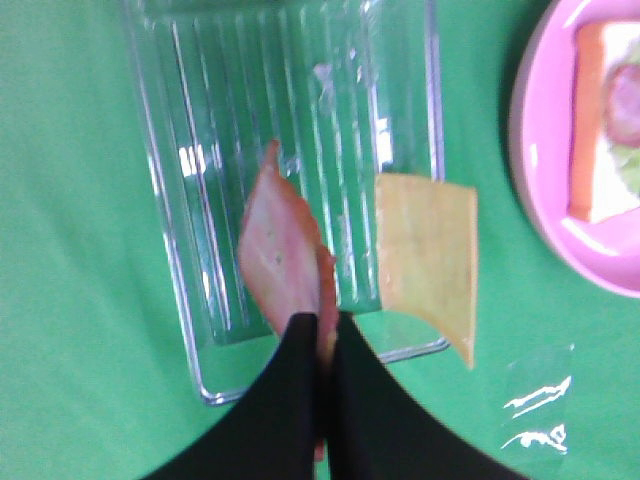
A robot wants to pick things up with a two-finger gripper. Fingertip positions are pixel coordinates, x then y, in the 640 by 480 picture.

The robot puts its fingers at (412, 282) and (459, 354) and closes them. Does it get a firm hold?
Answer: No

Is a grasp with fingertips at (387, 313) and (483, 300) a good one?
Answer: Yes

